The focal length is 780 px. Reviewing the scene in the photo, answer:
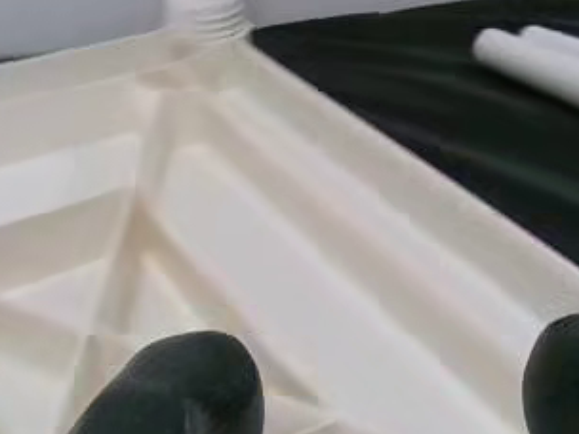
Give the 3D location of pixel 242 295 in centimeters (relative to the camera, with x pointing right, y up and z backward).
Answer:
(-1.9, -3.3, -32.0)

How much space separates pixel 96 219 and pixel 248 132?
0.105 metres

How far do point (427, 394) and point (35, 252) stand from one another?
17.6cm

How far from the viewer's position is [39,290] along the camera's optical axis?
318mm

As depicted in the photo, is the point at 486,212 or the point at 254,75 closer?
the point at 486,212

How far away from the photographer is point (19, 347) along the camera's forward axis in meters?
0.287

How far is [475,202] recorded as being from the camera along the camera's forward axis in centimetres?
32.7

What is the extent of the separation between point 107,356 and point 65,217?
9.2 cm

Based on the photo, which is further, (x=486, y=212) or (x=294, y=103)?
(x=294, y=103)

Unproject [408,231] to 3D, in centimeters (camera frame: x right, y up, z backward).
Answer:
(5.3, -0.7, -34.3)

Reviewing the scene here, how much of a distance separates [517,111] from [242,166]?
0.614 ft

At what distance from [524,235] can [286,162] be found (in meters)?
0.133

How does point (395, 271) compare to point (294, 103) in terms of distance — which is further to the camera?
point (294, 103)

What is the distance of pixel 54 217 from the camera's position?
346mm

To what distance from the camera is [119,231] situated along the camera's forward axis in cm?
34.0

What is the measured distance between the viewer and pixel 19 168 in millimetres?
399

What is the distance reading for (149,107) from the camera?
0.428 metres

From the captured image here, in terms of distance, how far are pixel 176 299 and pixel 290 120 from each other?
143mm

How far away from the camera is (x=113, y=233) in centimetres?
33.9

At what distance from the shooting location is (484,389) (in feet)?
0.881

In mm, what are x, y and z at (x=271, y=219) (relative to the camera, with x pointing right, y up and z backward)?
(-8, -2, -360)
